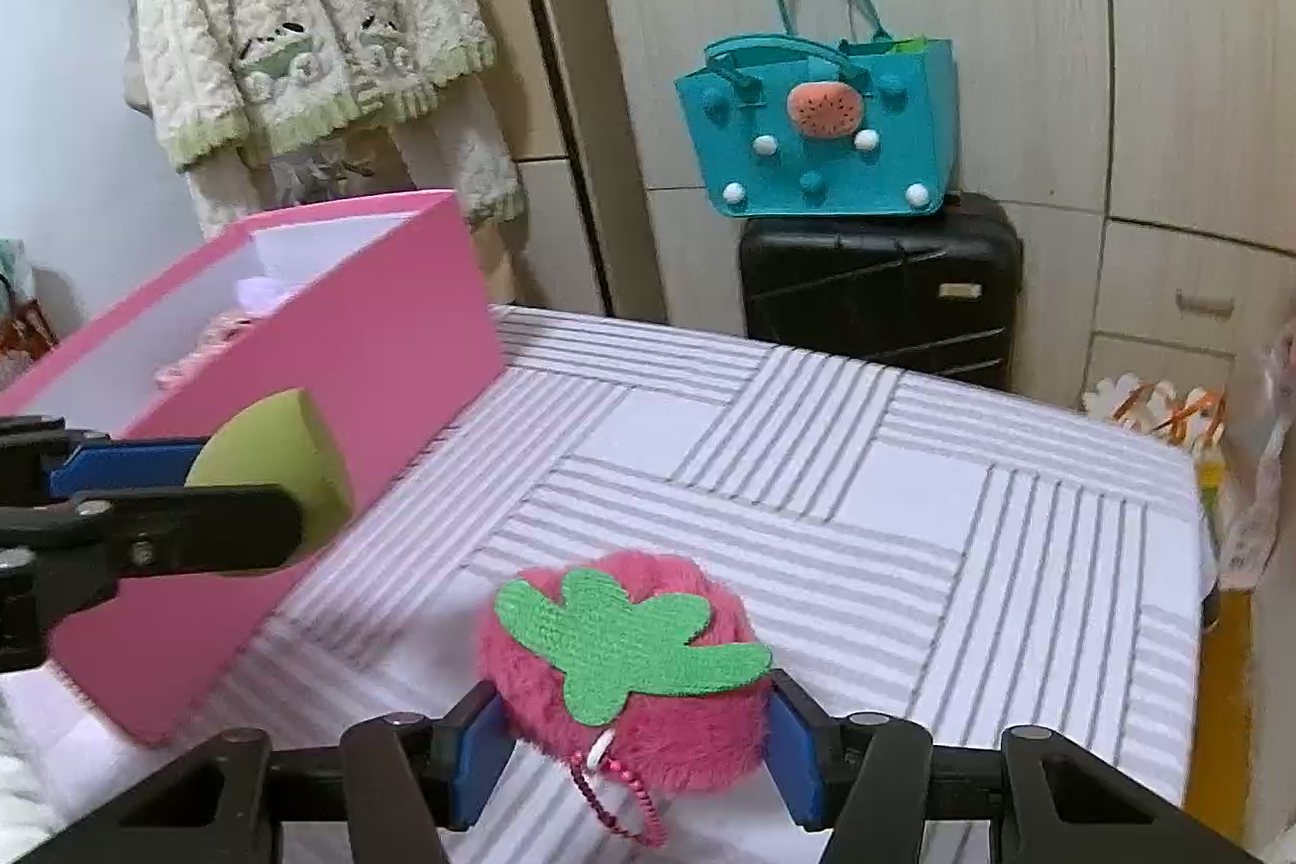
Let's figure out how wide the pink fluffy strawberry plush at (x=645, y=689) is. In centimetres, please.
5.1 centimetres
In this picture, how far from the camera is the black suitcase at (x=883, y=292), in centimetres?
78.9 centimetres
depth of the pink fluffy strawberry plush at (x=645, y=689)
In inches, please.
5.3 inches
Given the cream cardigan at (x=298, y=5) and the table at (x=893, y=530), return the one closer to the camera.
the table
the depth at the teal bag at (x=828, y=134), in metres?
0.701 metres
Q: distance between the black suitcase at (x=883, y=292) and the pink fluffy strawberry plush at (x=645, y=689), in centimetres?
77.4 centimetres
